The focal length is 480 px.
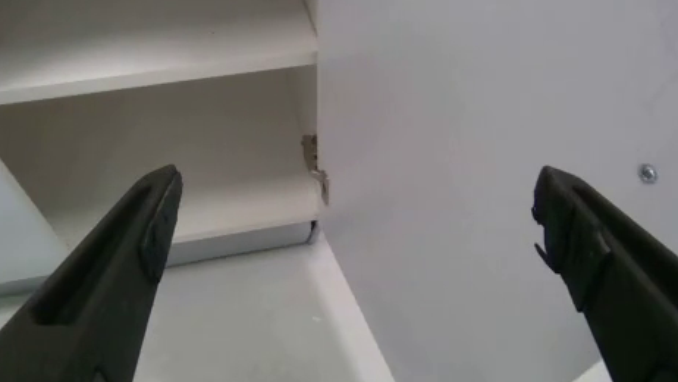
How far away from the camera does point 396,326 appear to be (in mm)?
519

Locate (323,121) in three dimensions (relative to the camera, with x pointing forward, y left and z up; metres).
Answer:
(0.568, 0.020, 0.083)

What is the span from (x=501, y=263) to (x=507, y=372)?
0.088 m

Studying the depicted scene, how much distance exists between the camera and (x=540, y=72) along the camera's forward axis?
0.223 metres

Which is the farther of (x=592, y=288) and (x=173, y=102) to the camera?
(x=173, y=102)

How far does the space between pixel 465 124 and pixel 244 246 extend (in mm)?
578

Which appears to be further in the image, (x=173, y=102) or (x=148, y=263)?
(x=173, y=102)

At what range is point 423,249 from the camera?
402 millimetres

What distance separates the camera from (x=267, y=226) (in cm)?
72.0

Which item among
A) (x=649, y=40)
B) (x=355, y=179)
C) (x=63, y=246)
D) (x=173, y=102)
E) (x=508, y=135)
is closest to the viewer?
(x=649, y=40)

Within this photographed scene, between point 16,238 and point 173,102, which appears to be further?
point 173,102

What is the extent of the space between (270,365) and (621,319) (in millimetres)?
671

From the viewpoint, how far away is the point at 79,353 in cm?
7.0

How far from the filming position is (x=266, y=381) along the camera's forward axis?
0.685 m

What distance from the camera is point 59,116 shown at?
0.819 meters

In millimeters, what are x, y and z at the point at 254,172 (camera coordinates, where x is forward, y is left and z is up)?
(748, 134, 29)

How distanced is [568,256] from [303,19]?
0.496 m

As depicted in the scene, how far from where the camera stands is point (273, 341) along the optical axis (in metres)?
0.720

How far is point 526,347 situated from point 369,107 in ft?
0.756

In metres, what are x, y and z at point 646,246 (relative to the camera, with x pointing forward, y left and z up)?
(0.091, -0.058, -0.010)

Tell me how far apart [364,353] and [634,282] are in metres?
0.665

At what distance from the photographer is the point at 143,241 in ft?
0.315

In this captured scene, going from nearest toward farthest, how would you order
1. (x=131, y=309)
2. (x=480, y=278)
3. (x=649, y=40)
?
(x=131, y=309) < (x=649, y=40) < (x=480, y=278)
